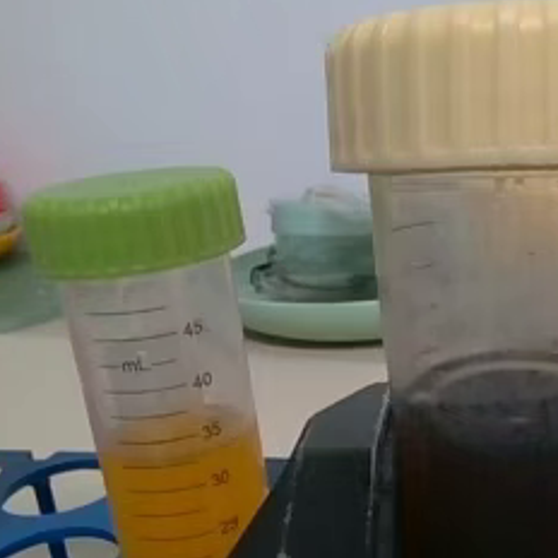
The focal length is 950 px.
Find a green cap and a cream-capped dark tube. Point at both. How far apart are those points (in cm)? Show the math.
Green cap: pixel (145, 220), depth ≈ 13.9 cm
Cream-capped dark tube: pixel (523, 131), depth ≈ 7.0 cm
Offset across the image ≈ 4.8 cm
Depth offset = 13.9 − 7.0 = 6.9 cm
Distance = √(offset across the image² + depth offset²) = √(4.8² + 6.9²) = 8.4 cm
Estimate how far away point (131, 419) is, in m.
0.154
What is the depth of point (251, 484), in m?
0.163
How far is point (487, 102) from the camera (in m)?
0.070
